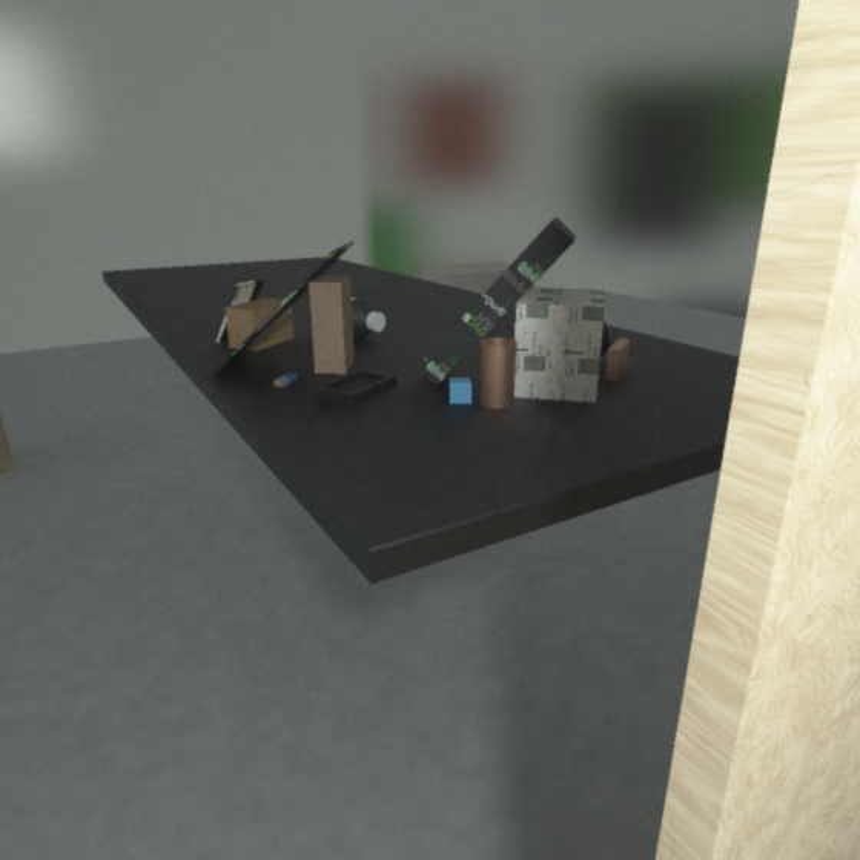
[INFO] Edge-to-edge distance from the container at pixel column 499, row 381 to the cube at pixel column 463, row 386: 0.9 centimeters
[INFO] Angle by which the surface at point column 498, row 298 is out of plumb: 0°
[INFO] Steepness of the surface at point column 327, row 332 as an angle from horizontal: 90°
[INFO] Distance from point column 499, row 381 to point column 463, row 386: 4.4 centimeters
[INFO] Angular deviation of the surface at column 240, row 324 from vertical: 0°
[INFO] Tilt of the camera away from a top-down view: 69°
